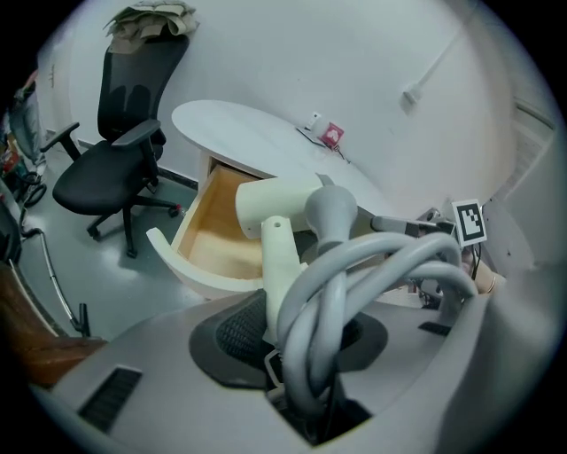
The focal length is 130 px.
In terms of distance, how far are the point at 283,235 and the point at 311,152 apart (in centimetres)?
38.5

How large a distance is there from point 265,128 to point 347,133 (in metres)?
0.507

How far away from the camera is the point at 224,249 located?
33.2cm

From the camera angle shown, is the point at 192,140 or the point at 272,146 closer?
the point at 192,140

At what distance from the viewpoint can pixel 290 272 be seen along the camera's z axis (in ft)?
0.363

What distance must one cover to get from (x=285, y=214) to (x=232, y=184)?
1.066 ft

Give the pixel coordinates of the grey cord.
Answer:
(348, 254)

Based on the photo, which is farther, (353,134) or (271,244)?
(353,134)

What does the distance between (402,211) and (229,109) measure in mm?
1363

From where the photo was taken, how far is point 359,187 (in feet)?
1.503

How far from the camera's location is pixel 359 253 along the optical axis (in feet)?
0.210

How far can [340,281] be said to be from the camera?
0.217 feet

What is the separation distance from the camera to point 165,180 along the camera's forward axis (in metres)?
0.852

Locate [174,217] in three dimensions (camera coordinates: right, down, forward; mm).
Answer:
(-745, -52, 762)

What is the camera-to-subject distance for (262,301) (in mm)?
100

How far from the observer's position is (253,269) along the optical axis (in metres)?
0.337

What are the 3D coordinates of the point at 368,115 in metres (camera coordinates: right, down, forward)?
(0.448, -0.576, 0.512)

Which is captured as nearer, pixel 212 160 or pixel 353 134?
pixel 212 160
